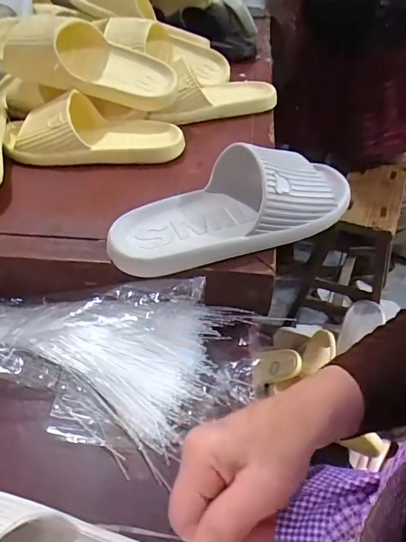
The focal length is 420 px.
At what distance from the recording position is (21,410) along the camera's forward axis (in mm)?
383

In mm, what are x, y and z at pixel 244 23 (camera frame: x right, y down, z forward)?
(78, -472, 806)

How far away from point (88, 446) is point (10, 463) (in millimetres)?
66

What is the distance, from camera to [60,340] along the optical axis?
417 mm

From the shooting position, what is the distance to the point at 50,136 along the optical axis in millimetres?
533

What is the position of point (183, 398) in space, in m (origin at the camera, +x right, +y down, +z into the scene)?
(-0.017, 0.116, 0.382)

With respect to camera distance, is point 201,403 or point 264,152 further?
point 264,152

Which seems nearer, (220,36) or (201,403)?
(201,403)

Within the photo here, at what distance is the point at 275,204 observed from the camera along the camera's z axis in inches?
15.96

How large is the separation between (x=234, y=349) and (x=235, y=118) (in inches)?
15.33

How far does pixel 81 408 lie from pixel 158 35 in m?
0.623

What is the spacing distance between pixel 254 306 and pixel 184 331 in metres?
0.075

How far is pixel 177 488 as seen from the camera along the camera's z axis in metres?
0.249

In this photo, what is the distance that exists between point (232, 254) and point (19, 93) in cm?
42.0

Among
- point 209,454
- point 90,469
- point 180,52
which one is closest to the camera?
point 209,454

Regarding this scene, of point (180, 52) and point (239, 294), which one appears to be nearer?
point (239, 294)

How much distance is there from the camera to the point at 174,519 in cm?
24.3

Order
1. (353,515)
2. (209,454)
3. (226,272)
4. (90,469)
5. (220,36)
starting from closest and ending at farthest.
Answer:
(209,454), (90,469), (226,272), (353,515), (220,36)

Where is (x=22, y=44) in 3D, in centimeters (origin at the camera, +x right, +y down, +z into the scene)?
(-23.0, -28.8, 53.8)

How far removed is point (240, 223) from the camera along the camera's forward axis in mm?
437

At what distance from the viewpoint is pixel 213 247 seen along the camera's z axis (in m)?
0.401

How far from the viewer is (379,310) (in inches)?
47.70

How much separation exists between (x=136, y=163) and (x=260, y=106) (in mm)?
249
